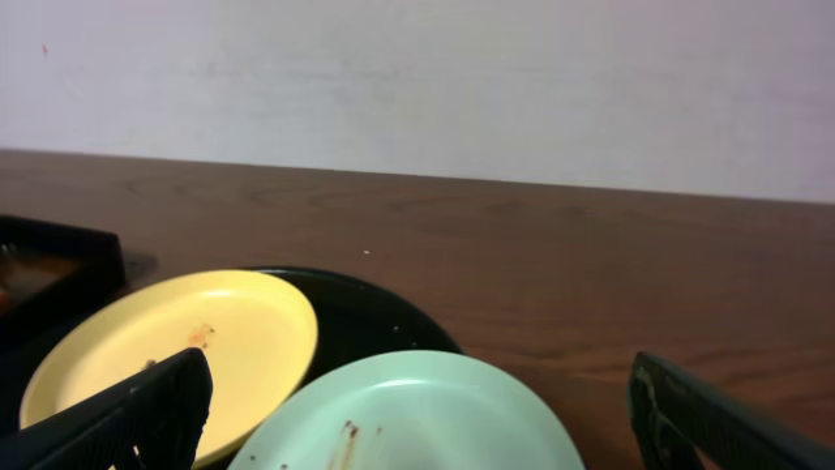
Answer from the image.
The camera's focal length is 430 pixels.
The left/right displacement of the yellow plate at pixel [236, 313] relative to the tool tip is 6.1 inches left.
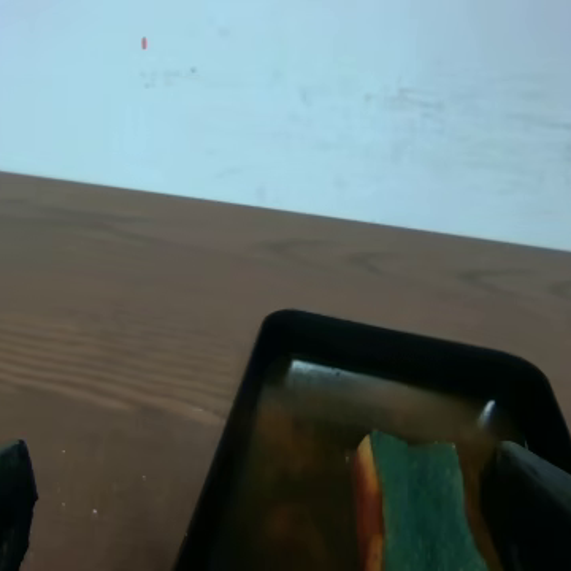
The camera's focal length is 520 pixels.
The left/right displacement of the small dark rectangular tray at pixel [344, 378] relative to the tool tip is 2.4 inches right.
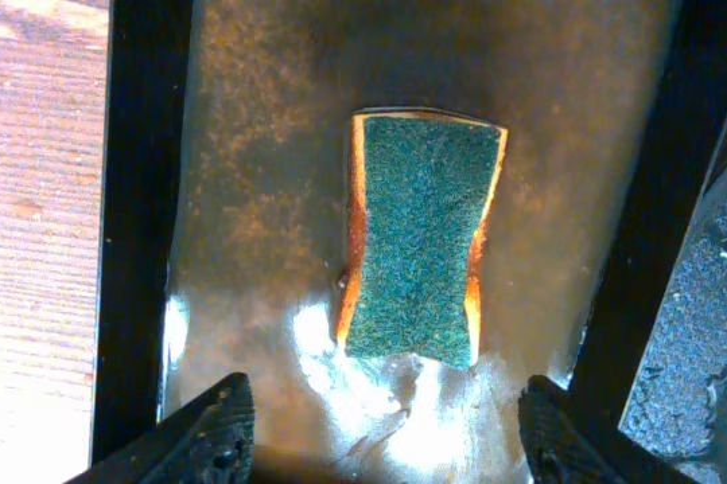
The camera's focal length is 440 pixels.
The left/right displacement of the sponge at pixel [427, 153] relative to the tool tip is 0.5 inches right.
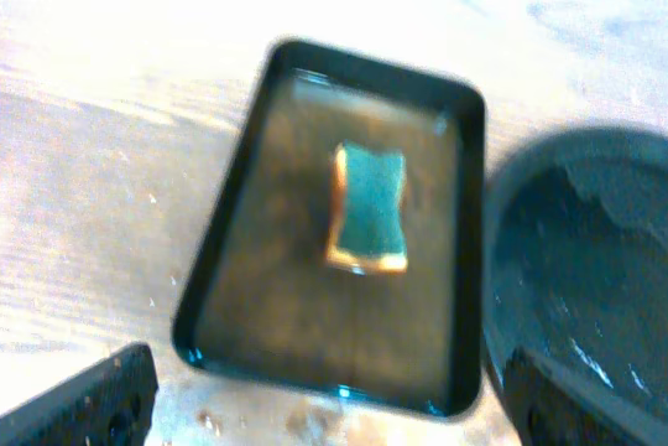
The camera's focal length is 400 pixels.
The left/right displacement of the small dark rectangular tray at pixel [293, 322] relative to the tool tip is 1.0 inches left.
